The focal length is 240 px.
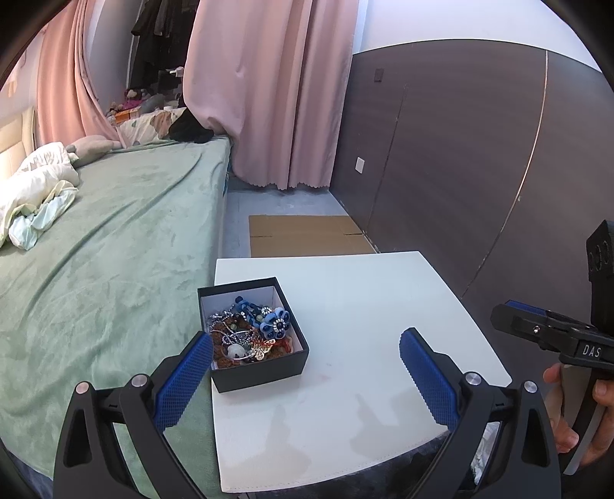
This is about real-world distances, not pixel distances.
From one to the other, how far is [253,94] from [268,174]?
2.033ft

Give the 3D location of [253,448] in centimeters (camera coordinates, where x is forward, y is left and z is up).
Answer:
(18.4, 5.6, -19.2)

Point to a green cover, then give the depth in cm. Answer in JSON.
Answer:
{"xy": [108, 246], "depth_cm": 38.6}

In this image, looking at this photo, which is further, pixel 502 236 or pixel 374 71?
pixel 374 71

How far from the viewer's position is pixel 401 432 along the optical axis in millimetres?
210

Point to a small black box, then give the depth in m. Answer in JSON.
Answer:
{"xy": [264, 370], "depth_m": 0.224}

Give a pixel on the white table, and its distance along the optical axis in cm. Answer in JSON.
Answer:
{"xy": [364, 306], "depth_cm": 37.0}

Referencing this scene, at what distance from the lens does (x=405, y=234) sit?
3.485 ft

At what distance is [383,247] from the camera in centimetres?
124.4

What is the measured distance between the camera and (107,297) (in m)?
0.287

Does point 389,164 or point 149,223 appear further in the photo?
point 389,164

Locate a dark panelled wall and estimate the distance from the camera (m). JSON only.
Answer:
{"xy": [461, 154], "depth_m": 0.674}

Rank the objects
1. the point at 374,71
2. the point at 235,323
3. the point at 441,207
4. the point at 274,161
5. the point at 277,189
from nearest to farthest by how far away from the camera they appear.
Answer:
the point at 235,323 → the point at 441,207 → the point at 374,71 → the point at 274,161 → the point at 277,189

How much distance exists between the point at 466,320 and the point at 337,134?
63.41 inches

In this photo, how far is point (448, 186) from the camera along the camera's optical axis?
0.765m

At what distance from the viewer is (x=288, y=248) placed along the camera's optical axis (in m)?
1.229

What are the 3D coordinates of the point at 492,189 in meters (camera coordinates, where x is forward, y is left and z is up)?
(0.570, -0.609, 0.239)

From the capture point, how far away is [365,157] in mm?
1321

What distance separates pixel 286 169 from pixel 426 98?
1088 mm

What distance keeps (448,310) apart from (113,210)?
0.861m

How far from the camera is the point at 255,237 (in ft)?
4.160
